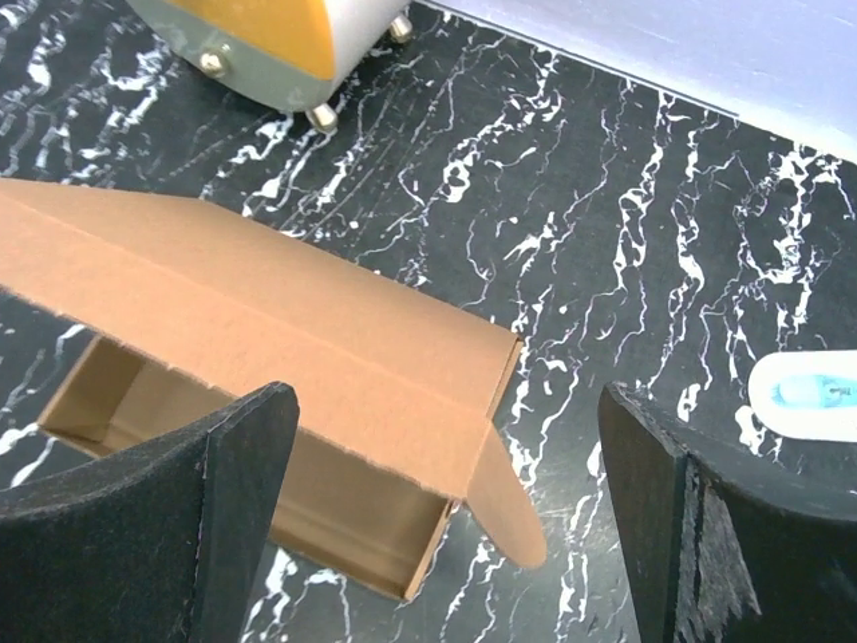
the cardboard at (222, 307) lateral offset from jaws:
left by 86 mm
